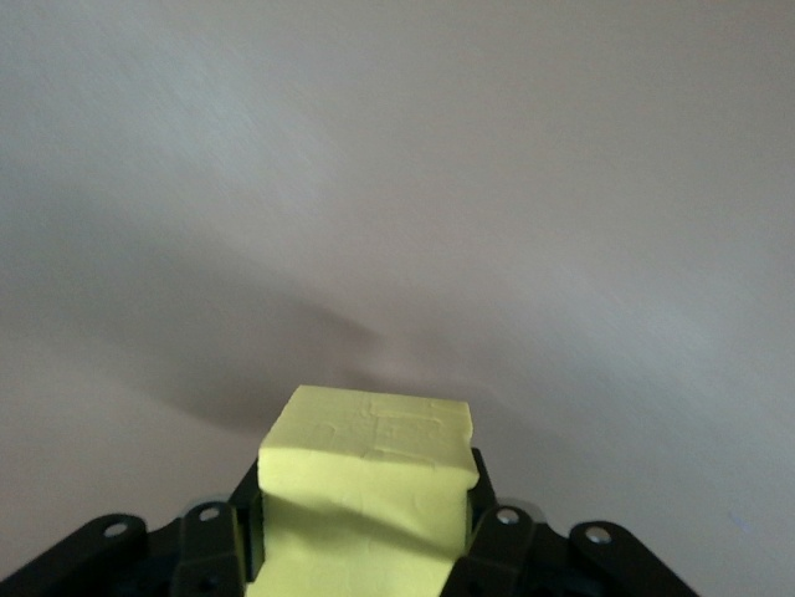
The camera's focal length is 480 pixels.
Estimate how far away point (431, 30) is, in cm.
22.4
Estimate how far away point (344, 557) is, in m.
0.13
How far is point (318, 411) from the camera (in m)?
0.15
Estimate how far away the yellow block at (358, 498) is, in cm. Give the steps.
Actual size ≈ 5.5 cm
Edges: (263, 490), (466, 507)
Size in the image = √((466 − 263)² + (507 − 490)²) = 204 px
Depth = focal length × actual size ÷ size in the image = 480 × 5.5 ÷ 204 = 12.9 cm
